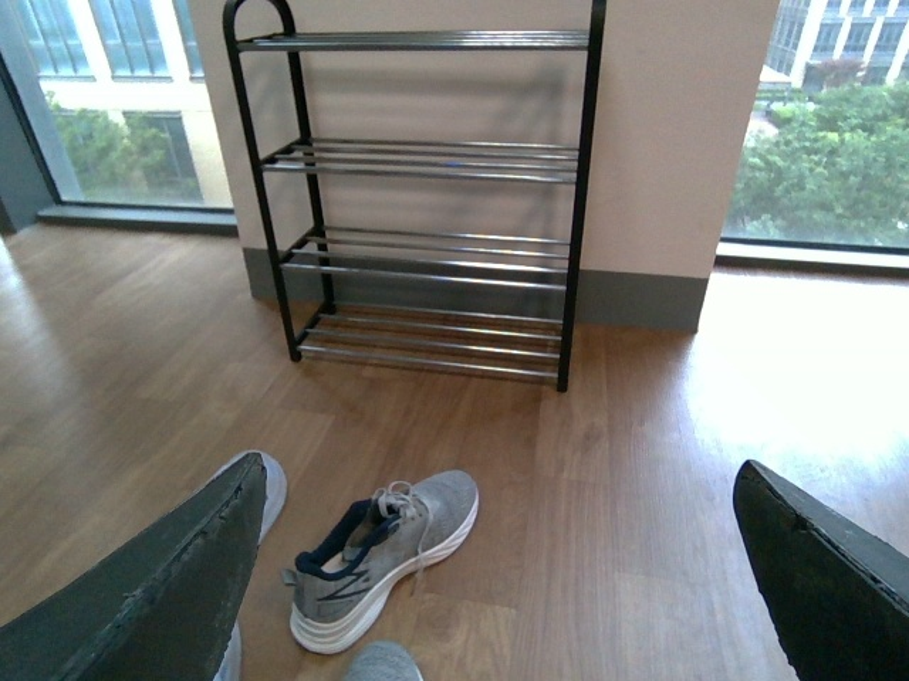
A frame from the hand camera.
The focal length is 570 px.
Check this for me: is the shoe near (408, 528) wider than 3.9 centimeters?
yes

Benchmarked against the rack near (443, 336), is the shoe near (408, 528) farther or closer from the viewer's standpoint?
closer

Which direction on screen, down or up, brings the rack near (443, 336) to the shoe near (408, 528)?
down

